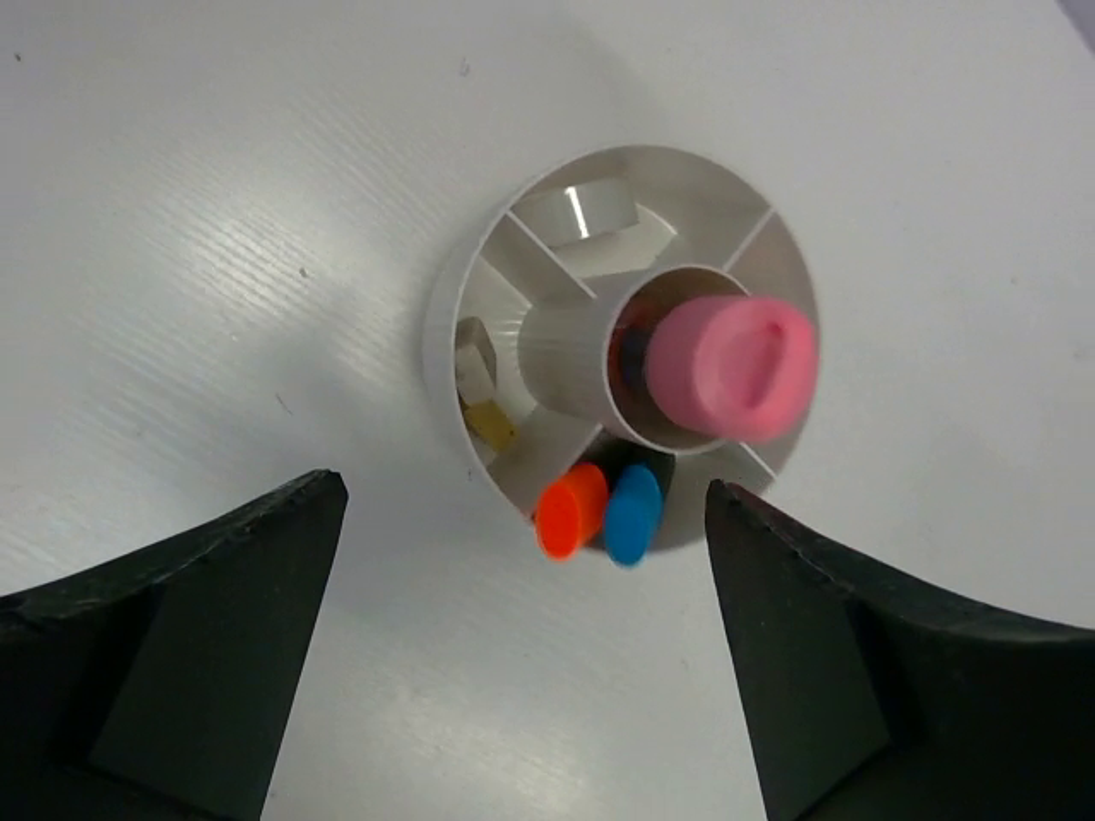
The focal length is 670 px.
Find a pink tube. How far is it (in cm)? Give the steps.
Position in the image: (739, 363)
Edge pixels: (644, 369), (816, 369)
Size in the image = 816 − 644 = 172 px
True size ≈ 5.0 cm
Depth = focal length × true size ÷ size in the image = 670 × 5.0 ÷ 172 = 19.5 cm
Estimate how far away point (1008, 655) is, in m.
0.052
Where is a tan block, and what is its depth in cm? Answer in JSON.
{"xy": [493, 423], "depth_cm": 28.0}
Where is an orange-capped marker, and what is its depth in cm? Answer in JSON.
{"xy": [570, 510], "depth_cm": 21.8}
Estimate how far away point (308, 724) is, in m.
0.312
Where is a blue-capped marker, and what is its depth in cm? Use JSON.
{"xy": [635, 513], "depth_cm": 22.6}
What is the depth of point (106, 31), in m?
0.254
